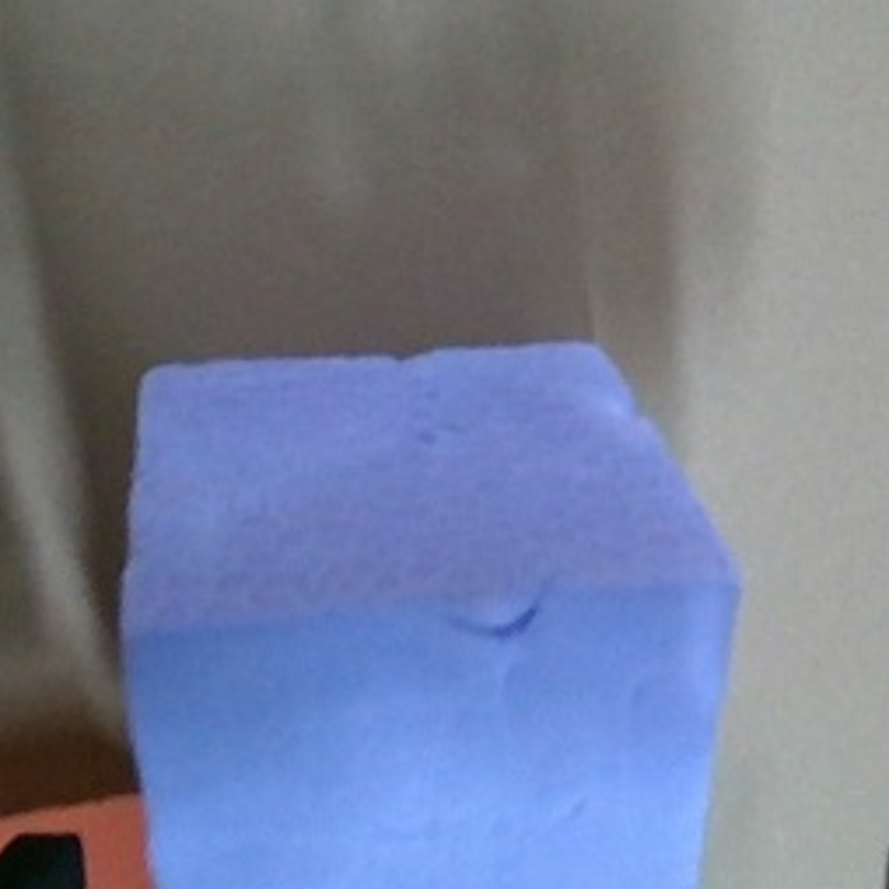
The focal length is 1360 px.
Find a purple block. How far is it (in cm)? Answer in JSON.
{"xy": [425, 705], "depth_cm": 12.5}
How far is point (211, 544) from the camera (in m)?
0.126
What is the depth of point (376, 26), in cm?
15.5
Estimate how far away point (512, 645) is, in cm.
12.4
